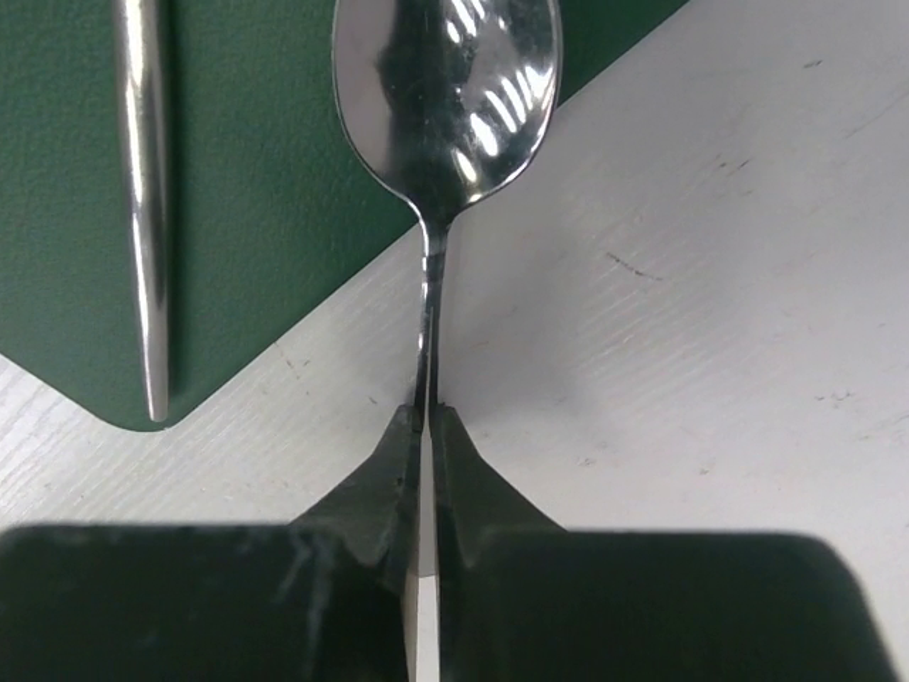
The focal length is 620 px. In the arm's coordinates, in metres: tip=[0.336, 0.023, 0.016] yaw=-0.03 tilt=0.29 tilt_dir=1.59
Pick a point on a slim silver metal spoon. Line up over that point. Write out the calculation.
Slim silver metal spoon: at (149, 95)
Spot straight below the gripper: (427, 411)
Offset right in the picture ≈ -0.047 m
Offset up in the picture ≈ 0.076 m
Picture right, in the arm's axes = (cos(yaw), sin(yaw)) = (cos(-0.03), sin(-0.03)) = (1.000, -0.030)
Picture up, in the arm's axes = (-sin(yaw), cos(yaw)) = (0.030, 1.000)
Move = offset right · picture right + offset up · picture up = -0.047 · (1.000, -0.030) + 0.076 · (0.030, 1.000) = (-0.045, 0.077) m
Target = tip + move = (0.336, 0.023) + (-0.045, 0.077) = (0.291, 0.100) m
Length of the move = √((-0.045)² + 0.077²) = 0.089 m
Lined up before the move (within 0.02 m)? 0.089 ≥ 0.02, so no
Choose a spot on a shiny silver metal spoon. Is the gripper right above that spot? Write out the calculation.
Shiny silver metal spoon: at (446, 64)
Spot straight below the gripper: (427, 411)
Offset right in the picture ≈ 0.005 m
Offset up in the picture ≈ 0.080 m
Picture right, in the arm's axes = (cos(yaw), sin(yaw)) = (cos(-0.03), sin(-0.03)) = (1.000, -0.030)
Picture up, in the arm's axes = (-sin(yaw), cos(yaw)) = (0.030, 1.000)
Move = offset right · picture right + offset up · picture up = 0.005 · (1.000, -0.030) + 0.080 · (0.030, 1.000) = (0.007, 0.080) m
Target = tip + move = (0.336, 0.023) + (0.007, 0.080) = (0.343, 0.103) m
Length of the move = √(0.007² + 0.080²) = 0.080 m
Lined up (within 0.02 m)? 0.080 ≥ 0.02, so no
